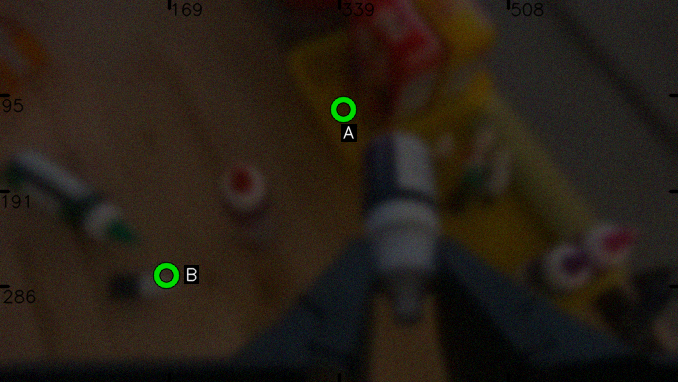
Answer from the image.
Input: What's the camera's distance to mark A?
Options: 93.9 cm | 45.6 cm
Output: 45.6 cm
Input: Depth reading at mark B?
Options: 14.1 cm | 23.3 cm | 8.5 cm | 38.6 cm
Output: 38.6 cm
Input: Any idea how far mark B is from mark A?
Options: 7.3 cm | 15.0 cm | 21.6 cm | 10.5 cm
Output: 21.6 cm
